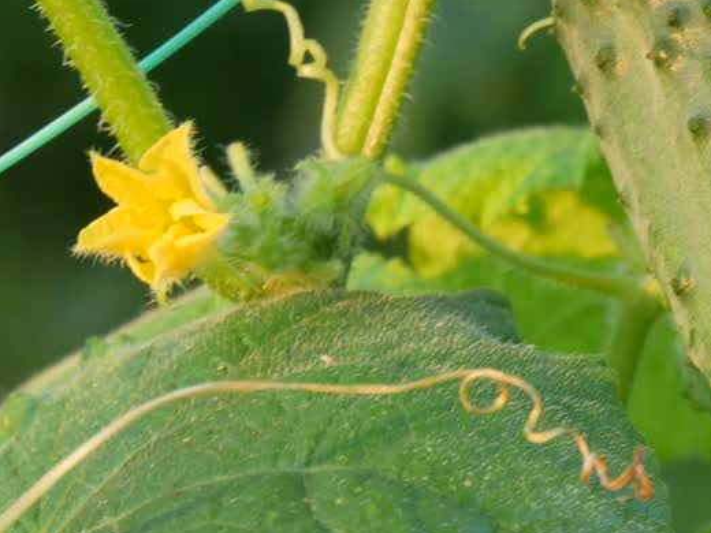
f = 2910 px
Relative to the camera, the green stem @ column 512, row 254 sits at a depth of 0.357 metres.
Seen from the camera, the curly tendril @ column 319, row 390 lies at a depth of 0.316 metres.
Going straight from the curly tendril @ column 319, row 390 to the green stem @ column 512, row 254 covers 0.047 metres.
